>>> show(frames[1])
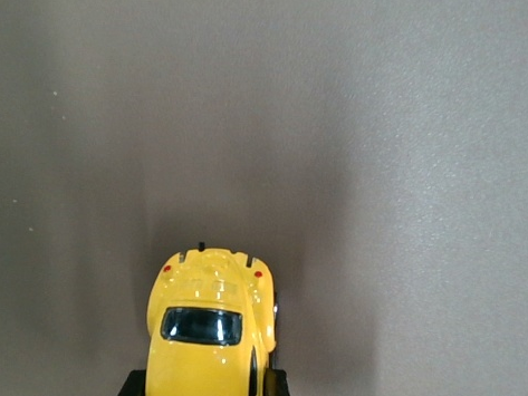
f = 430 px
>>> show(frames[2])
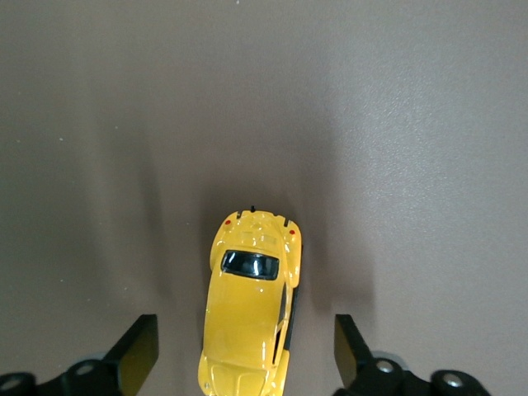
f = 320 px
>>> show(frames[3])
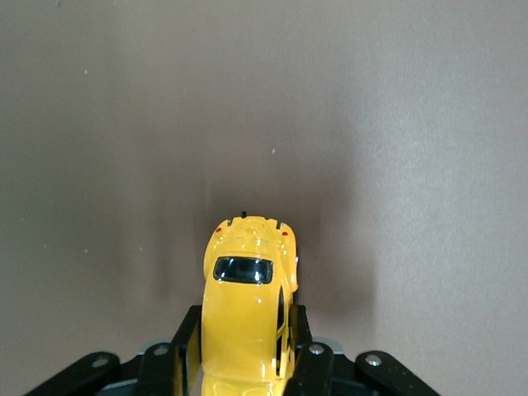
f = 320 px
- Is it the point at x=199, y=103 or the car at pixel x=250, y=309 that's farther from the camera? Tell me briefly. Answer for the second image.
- My answer is the point at x=199, y=103.
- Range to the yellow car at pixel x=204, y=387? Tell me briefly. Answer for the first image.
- Somewhere near 12.7 cm.
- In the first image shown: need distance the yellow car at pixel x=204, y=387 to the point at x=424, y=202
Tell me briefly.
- Close to 9.6 cm.
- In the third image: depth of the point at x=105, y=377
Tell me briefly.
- Around 10.3 cm.
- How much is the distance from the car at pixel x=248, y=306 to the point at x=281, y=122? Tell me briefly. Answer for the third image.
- Somewhere around 8.8 cm.
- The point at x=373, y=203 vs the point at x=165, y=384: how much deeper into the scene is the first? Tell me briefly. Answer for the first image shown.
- Roughly 2.7 cm farther from the camera.
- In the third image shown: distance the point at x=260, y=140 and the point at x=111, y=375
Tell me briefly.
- 11.5 cm
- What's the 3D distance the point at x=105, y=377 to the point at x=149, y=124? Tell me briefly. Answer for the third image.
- 12.1 cm
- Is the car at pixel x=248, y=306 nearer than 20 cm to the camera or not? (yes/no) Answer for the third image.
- yes
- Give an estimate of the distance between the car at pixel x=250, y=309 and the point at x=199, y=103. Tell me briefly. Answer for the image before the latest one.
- The distance is about 10.8 cm.
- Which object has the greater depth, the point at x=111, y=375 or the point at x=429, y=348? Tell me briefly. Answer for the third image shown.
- The more distant is the point at x=429, y=348.
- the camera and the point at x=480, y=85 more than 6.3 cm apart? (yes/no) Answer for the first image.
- yes
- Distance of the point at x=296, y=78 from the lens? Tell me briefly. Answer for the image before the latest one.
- 16.0 cm, roughly.
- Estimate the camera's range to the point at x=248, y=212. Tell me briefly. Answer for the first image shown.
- Roughly 16.0 cm from the viewpoint.
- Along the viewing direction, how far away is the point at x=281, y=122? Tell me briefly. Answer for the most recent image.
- Around 15.8 cm.
